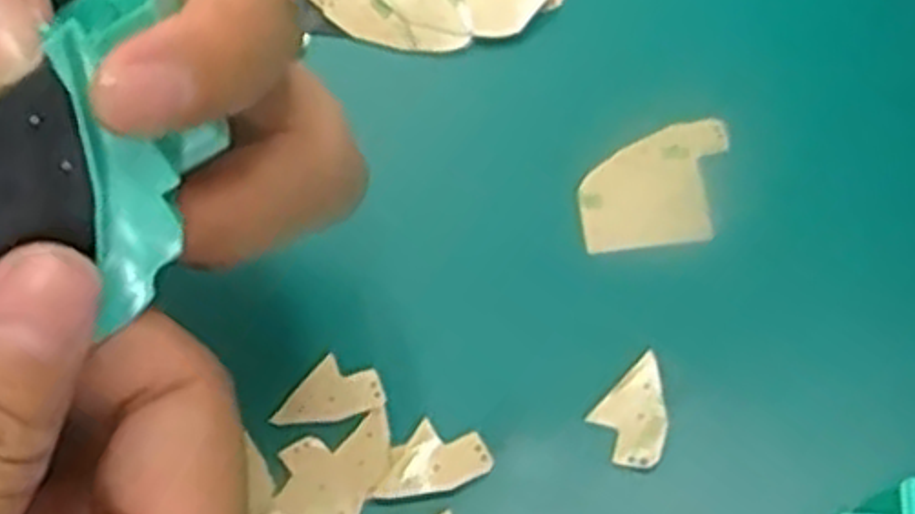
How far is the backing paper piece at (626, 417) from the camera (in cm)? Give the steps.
Edge pixels: (645, 351), (645, 470)
Physical size ≈ 2.7 cm
Size in pixels = 470 - 351 = 119 px
Focal length ≈ 1190 px
Distance from the camera = focal length * physical size / size in pixels = 1190 * 2.7 / 119 = 27.0 cm
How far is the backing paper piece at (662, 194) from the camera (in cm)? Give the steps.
Edge pixels: (577, 192), (707, 193)
Physical size ≈ 3.1 cm
Size in pixels = sqrt((707 - 577)^2 + (193 - 192)^2) = 130 px
Distance from the camera = focal length * physical size / size in pixels = 1190 * 3.1 / 130 = 28.4 cm
